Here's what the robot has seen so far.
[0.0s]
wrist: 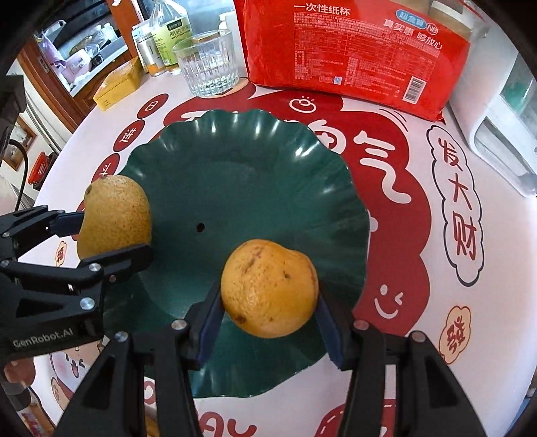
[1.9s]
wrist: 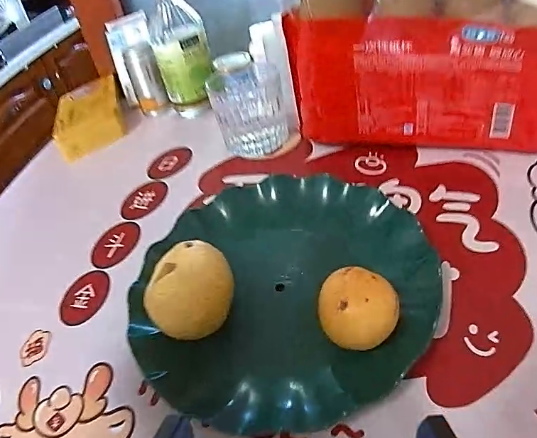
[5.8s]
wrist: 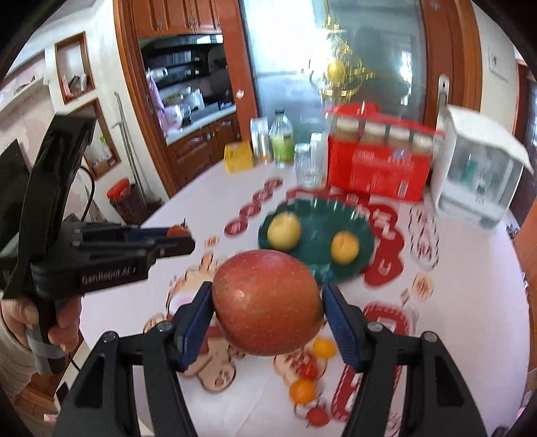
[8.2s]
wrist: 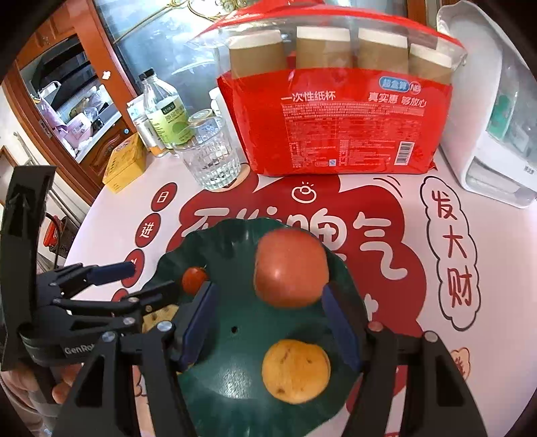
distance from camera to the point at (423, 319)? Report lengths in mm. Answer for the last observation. 152
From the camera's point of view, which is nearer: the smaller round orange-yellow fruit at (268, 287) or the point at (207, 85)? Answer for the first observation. smaller round orange-yellow fruit at (268, 287)
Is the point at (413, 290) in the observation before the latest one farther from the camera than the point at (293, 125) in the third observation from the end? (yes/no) no
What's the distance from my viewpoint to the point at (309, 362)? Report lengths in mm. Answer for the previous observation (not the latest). 258
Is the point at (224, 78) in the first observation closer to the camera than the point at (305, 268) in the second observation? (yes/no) yes
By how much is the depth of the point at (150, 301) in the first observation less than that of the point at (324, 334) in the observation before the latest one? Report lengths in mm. 148
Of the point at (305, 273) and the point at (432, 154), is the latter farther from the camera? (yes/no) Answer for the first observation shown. yes
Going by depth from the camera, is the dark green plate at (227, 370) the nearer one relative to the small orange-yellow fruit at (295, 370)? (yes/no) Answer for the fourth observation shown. no
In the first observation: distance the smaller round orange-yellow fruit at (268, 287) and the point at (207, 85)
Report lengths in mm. 273
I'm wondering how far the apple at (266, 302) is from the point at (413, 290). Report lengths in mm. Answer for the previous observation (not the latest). 352
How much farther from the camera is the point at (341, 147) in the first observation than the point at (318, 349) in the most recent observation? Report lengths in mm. 48
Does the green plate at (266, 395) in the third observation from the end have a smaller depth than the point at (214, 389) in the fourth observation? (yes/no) no
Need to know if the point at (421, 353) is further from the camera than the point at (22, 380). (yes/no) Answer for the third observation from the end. no
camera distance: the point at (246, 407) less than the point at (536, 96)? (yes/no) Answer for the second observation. yes
